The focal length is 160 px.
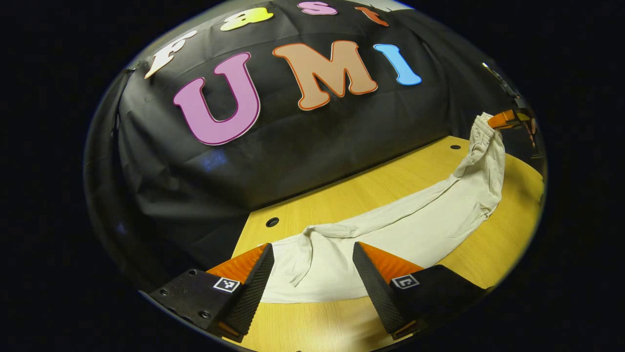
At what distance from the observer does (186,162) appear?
1.328ft

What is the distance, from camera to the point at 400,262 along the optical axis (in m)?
0.089

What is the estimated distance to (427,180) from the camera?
1.287ft

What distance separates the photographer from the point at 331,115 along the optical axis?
0.476m

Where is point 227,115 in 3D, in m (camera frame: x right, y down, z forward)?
(-0.259, -0.220, 0.386)

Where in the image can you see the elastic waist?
[483,129]

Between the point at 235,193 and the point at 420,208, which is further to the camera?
the point at 235,193

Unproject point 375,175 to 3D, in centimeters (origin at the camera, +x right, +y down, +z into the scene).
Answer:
(23.4, -1.7, 54.8)

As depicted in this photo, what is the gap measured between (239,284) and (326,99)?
1.751 feet

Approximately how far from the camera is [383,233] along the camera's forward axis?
0.284m

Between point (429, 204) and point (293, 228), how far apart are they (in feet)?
1.242

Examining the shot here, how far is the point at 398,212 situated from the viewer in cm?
32.0

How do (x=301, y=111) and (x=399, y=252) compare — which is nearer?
(x=399, y=252)

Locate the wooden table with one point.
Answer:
(342, 327)

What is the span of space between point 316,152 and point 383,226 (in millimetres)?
345

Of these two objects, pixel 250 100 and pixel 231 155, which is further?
pixel 231 155

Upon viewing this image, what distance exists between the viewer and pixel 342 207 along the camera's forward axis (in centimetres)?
45.6

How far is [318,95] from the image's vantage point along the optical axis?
431 mm

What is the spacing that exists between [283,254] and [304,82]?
21.86 inches
